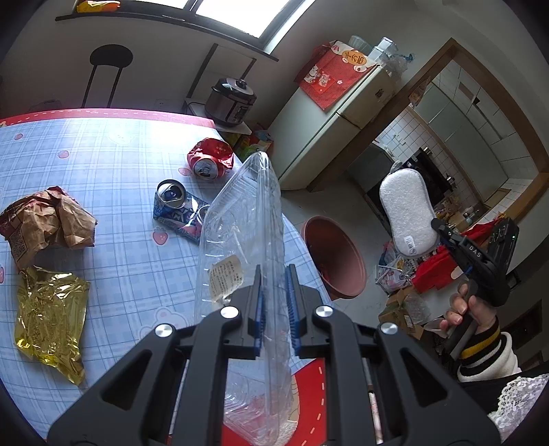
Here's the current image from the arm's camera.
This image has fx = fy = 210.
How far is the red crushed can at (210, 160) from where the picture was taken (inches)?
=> around 14.5 inches
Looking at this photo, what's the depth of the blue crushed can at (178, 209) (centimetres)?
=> around 31.6 centimetres
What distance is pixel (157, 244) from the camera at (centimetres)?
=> around 27.5 centimetres
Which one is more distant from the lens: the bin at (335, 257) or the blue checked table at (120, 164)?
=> the bin
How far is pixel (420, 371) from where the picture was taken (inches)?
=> around 1.7 inches
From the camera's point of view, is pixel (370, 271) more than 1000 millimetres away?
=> yes
